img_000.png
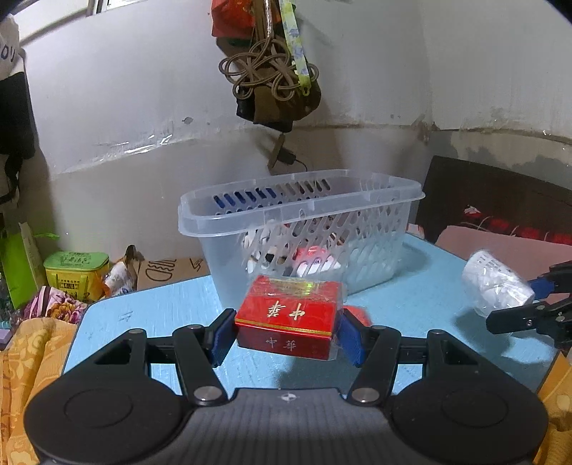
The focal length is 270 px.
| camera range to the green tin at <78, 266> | 761 millimeters |
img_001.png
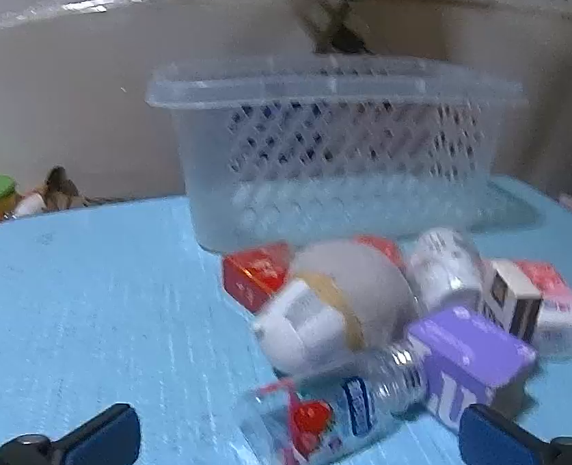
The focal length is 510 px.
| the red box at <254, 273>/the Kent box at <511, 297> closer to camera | the Kent box |
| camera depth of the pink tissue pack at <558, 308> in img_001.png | 259 millimeters |
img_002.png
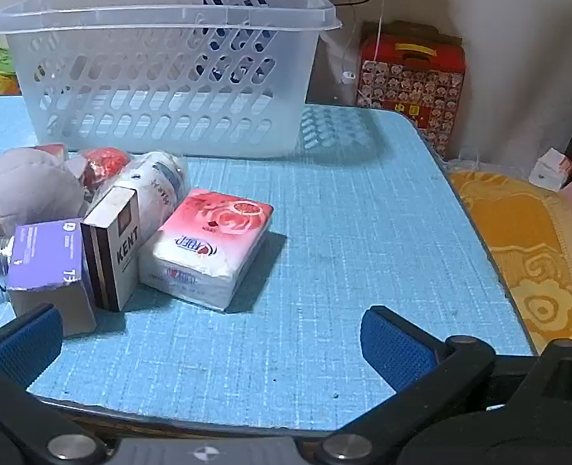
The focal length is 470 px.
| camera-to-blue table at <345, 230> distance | 321 millimeters |
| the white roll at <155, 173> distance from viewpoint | 280 millimeters |
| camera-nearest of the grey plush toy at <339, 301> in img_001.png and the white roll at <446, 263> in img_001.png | the grey plush toy |
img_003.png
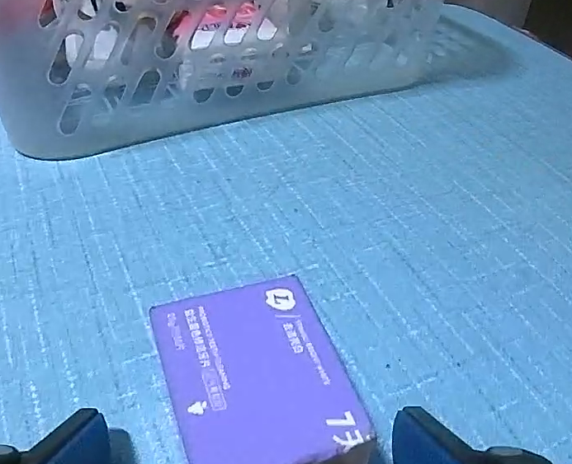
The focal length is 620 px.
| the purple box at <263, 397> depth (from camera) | 128 millimeters |
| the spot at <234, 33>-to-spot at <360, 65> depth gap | 45 millimeters |
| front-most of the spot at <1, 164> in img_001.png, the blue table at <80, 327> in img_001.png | the blue table at <80, 327> in img_001.png |
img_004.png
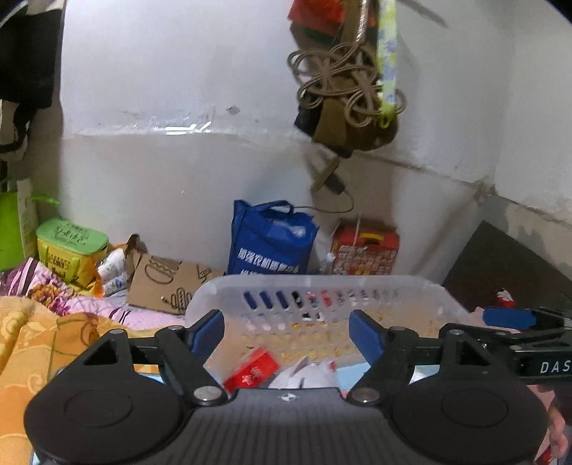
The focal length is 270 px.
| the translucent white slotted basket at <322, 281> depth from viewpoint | 277 millimeters |
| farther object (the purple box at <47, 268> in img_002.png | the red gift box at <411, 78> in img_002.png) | the red gift box |
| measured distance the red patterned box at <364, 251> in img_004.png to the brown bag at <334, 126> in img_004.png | 518 millimeters |
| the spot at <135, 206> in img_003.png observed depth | 250 millimeters |
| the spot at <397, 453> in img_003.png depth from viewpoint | 138 millimeters |
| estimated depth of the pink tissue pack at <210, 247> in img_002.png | 248 millimeters |
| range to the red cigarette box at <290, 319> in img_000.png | 139 millimeters |
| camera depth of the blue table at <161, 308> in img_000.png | 322 millimeters |
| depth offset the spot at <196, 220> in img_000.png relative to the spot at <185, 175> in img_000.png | -705 millimeters |
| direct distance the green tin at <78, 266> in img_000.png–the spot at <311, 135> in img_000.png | 1050 millimeters |
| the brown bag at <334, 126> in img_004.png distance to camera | 588 millimeters |
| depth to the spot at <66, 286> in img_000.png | 731 millimeters |
